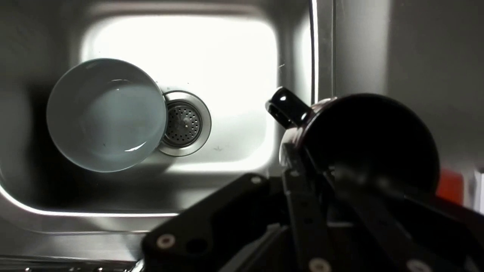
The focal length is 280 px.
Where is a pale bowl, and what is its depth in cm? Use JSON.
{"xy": [104, 117], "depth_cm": 49.1}
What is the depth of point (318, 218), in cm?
9.1
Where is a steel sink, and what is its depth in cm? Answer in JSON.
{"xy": [242, 144], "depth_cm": 50.5}
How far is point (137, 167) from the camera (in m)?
0.50
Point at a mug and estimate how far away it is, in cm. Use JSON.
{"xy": [374, 128], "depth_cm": 18.9}
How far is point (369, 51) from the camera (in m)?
0.37
